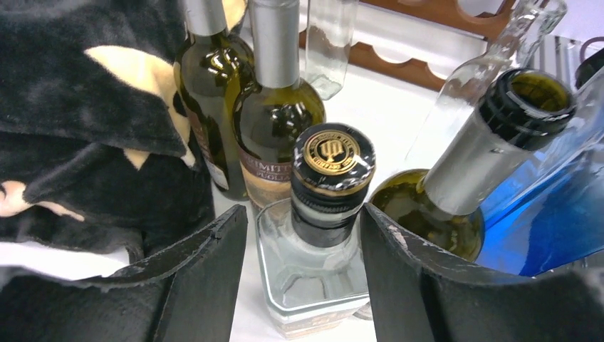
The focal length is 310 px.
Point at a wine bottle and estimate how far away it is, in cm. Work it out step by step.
Position in the image: (282, 108)
Edge pixels: (236, 110), (317, 94)
Size in the image = √((317 - 236)² + (110 - 94)²) = 83 px
Real size ≈ 6.1 cm
Distance = focal length × real size / size in the image = 310 × 6.1 / 83 = 22.8 cm
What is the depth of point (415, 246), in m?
0.09
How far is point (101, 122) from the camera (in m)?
0.25
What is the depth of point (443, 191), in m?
0.15
